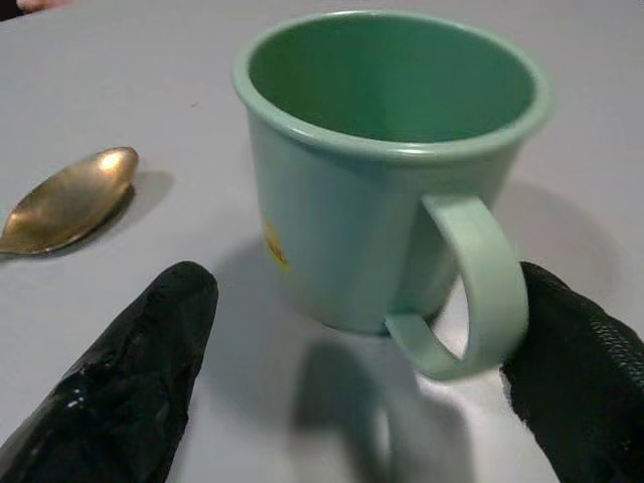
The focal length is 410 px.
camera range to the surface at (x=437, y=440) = 0.127m
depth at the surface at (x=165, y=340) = 0.074m
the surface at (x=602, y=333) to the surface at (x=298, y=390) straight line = 0.095m
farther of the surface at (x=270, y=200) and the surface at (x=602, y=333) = the surface at (x=270, y=200)
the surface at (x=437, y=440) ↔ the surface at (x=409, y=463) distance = 0.012m
